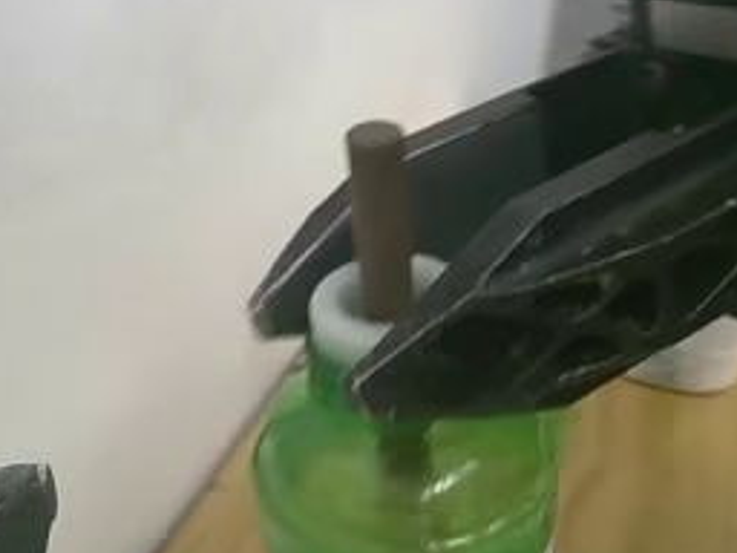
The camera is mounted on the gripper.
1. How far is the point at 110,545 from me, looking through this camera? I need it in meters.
approximately 0.349 meters
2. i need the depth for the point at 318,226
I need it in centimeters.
approximately 15.6 centimeters
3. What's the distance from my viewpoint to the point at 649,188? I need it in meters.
approximately 0.140 meters
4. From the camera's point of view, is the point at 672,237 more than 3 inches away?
yes
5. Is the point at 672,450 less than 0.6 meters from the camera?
yes
